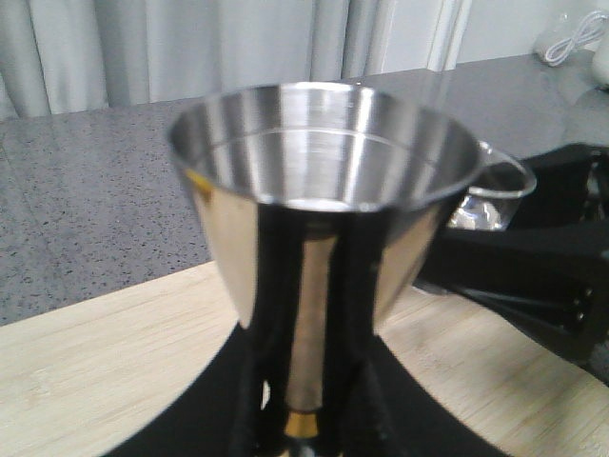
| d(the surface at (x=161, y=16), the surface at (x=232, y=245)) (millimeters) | 530 |
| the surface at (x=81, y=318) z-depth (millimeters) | 251 |
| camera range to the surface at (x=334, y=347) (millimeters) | 73 |
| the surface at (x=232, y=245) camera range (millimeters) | 63 |
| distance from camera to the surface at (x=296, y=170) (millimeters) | 101 |
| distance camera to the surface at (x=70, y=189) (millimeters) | 387 |
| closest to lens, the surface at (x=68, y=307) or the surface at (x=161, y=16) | surface at (x=68, y=307) |
